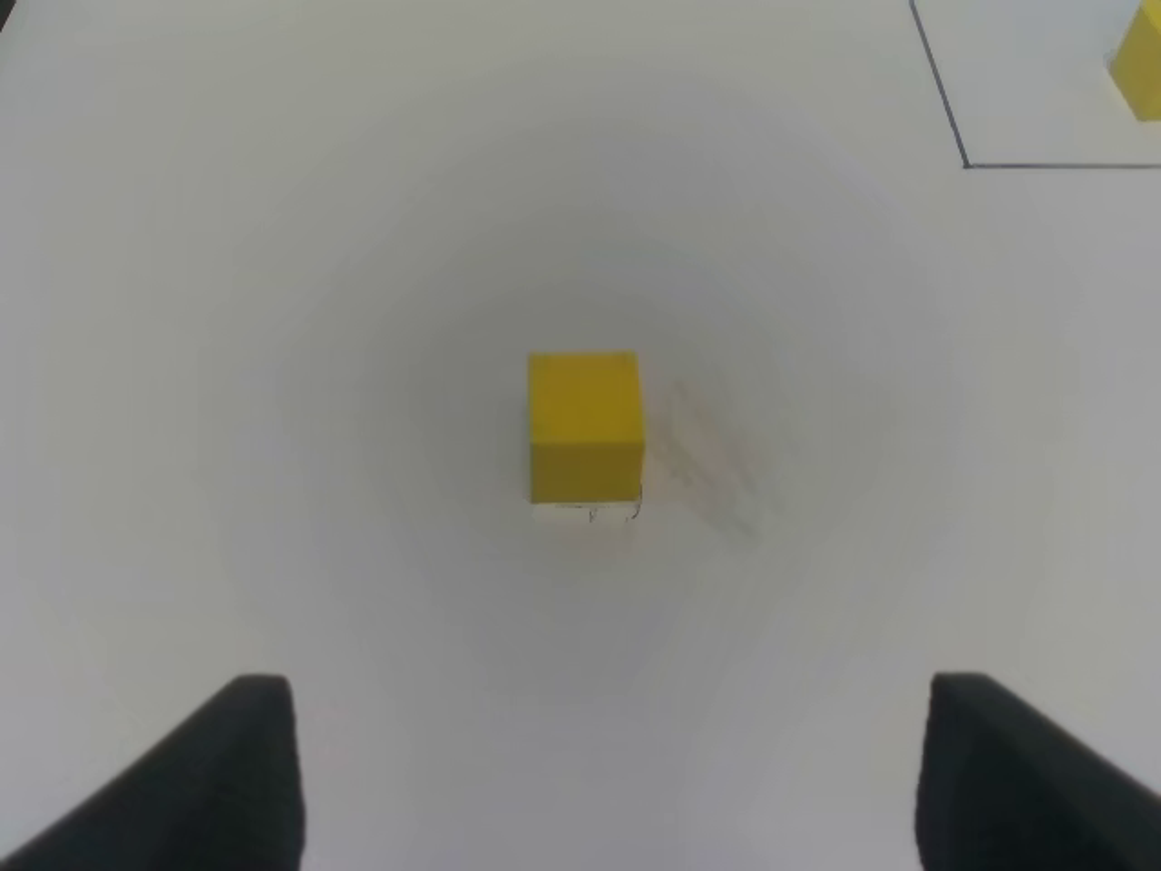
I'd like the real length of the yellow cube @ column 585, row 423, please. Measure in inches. around 2.2 inches
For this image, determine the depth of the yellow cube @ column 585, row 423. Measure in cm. About 36.6 centimeters from the camera.
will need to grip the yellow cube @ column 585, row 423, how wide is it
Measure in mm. Around 38 millimeters across.
